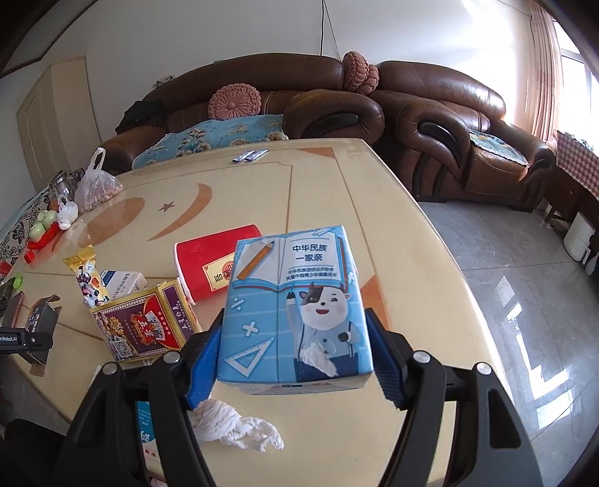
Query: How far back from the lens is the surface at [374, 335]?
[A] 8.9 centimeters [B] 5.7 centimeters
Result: [A] 8.9 centimeters
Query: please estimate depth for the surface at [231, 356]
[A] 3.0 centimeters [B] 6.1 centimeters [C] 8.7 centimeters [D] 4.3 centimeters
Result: [C] 8.7 centimeters
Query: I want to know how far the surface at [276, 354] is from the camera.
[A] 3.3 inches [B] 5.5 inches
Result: [A] 3.3 inches
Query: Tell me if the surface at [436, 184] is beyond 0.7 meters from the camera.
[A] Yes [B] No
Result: [A] Yes
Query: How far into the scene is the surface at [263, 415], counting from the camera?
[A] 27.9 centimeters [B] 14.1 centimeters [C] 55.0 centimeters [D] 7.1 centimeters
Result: [B] 14.1 centimeters
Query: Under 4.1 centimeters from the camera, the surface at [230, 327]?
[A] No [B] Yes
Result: [A] No
